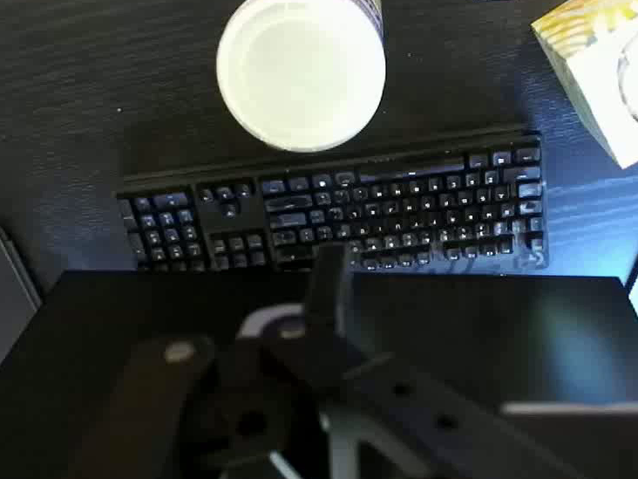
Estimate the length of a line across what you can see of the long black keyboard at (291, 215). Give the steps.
Actual size ≈ 42.6 cm
Edge pixels: (124, 225), (545, 200)
Size in the image = √((545 − 124)² + (225 − 200)²) = 422 px
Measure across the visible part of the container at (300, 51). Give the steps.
Actual size ≈ 10.3 cm
Edge pixels: (218, 49), (383, 49)
Size in the image = 383 − 218 = 165 px
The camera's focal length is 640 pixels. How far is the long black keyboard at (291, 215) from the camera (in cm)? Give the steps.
Depth = focal length × actual size / size in the image = 640 × 42.6 / 422 = 64.6 cm
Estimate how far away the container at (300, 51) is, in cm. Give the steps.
Depth = focal length × actual size / size in the image = 640 × 10.3 / 165 = 40.0 cm
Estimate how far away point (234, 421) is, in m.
0.112
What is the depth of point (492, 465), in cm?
7.5
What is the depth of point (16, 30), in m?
0.585
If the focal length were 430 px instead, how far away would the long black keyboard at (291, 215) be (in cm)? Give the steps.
Depth = focal length × actual size / size in the image = 430 × 42.6 / 422 = 43.4 cm
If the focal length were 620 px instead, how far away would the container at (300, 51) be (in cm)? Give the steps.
Depth = focal length × actual size / size in the image = 620 × 10.3 / 165 = 38.7 cm
